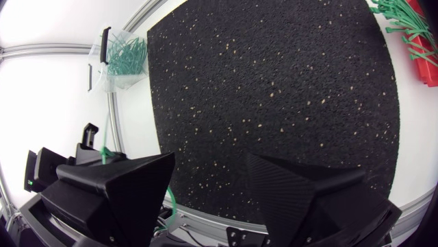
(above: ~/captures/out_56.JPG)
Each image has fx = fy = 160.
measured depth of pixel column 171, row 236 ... 528 mm
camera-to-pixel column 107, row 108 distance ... 651 mm
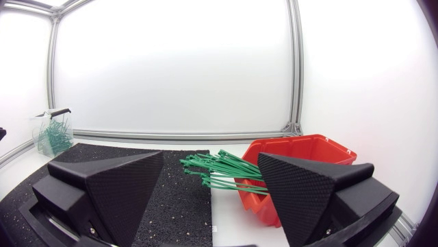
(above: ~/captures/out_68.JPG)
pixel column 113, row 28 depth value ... 524 mm
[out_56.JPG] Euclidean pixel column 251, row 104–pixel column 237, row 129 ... 58 mm
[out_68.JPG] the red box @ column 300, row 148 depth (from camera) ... 324 mm
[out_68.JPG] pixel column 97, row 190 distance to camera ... 40 mm
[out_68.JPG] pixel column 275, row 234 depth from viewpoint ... 193 mm
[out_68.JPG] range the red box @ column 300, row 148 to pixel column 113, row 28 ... 839 mm
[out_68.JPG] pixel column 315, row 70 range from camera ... 469 mm
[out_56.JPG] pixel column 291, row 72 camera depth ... 229 mm
